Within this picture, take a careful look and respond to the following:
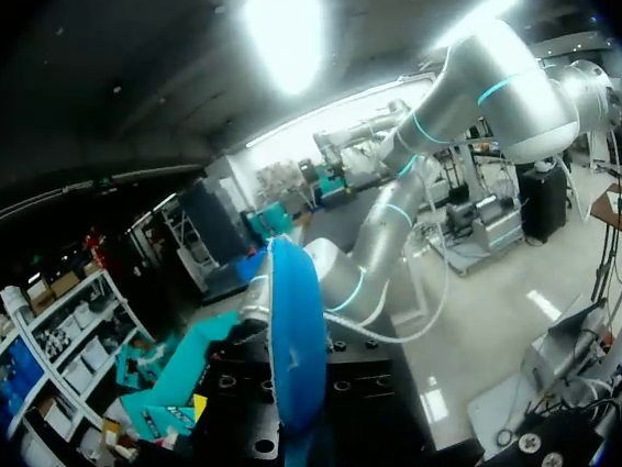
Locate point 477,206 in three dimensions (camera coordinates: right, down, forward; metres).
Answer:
(1.294, -0.219, 1.460)

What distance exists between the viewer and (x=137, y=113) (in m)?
2.309

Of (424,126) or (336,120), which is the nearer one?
(424,126)

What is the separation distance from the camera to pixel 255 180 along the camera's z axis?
5.660 m

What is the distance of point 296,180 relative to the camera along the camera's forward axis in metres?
5.492

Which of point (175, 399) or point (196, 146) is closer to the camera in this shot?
point (175, 399)

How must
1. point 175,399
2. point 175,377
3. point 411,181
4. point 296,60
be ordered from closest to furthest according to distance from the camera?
point 411,181, point 175,399, point 175,377, point 296,60

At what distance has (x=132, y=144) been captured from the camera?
2875 mm

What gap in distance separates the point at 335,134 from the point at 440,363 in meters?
1.441

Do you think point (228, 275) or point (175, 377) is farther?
point (228, 275)

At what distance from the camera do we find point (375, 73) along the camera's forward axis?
4384 mm

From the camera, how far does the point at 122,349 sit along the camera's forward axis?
1260 mm

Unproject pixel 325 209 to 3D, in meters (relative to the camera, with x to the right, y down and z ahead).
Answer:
(0.145, -0.235, 2.258)

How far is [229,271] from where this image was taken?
167.9 centimetres

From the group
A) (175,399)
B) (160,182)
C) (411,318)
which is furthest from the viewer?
(160,182)

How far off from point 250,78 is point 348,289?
4166mm

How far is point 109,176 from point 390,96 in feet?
20.278

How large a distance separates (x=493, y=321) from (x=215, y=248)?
83.56 inches

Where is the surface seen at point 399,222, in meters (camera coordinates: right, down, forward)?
(0.163, -0.021, 0.407)

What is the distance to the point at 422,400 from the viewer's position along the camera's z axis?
83.9 cm

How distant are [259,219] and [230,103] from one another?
10.486 ft

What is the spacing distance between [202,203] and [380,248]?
5.585 ft

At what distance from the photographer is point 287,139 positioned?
5304 millimetres
